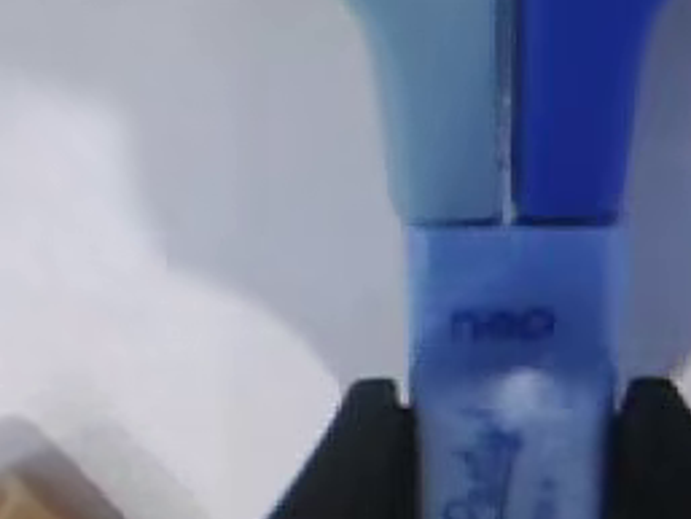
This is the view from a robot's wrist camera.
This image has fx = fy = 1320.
**Question:** Does the blue scissors seen at 506,87 lie beyond 4.4 cm of the camera?
**Answer:** Yep.

**Question:** Which is nearer to us in this shot, pixel 461,254 or pixel 12,393?
**Answer:** Pixel 461,254.

**Question:** What depth would a depth sensor at the camera report for pixel 598,38 in centimeters?
**Answer:** Around 9.5 cm.

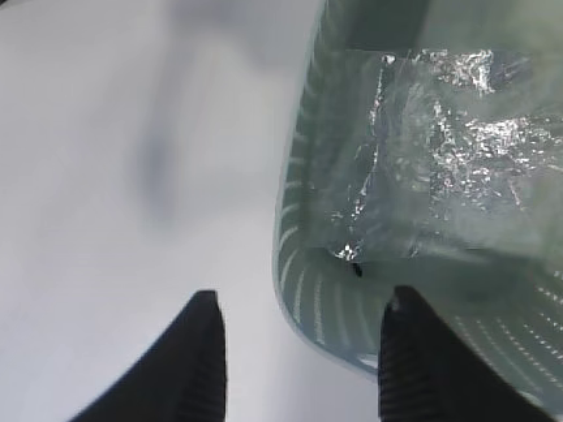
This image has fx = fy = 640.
**Question:** Does the plastic sheet seen at 459,159 lie beyond 60 cm of the camera?
**Answer:** Nope.

**Question:** Which is nearer to us in this shot, pixel 372,142 or pixel 245,72?
**Answer:** Pixel 372,142.

**Question:** What depth would a depth sensor at the camera report for pixel 293,375 in centimeters?
**Answer:** Around 31.5 cm.

